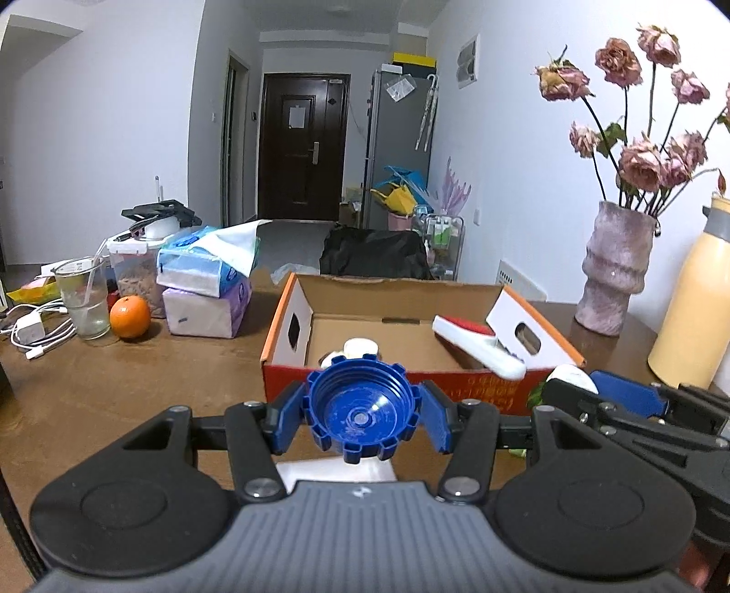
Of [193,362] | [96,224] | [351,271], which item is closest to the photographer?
[193,362]

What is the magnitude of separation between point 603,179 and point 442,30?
247.3 centimetres

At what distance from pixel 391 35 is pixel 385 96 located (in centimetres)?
167.0

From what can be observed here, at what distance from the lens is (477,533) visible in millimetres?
46

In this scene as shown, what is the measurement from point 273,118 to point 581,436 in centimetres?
479.2

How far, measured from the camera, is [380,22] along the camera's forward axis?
9.759 ft

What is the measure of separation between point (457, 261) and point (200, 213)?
2120mm

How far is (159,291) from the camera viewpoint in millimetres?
434

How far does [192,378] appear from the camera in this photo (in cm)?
34.6

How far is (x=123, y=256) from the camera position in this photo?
0.408 m

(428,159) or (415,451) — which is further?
(428,159)

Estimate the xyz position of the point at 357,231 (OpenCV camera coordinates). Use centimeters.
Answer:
(-3.1, -33.8, 154.8)

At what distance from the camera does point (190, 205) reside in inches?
93.84

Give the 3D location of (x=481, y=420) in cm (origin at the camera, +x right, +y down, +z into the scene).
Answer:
(3.4, 3.4, 9.1)

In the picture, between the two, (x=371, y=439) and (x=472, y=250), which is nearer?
(x=371, y=439)

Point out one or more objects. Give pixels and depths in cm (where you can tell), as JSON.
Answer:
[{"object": "table", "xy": [114, 388], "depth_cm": 30.3}, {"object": "open cardboard box", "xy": [456, 388]}, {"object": "blue notched cap", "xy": [360, 410], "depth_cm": 14.5}, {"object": "small white cap", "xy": [360, 347]}]

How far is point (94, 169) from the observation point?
6.682ft

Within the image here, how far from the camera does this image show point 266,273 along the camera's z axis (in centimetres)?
206.5
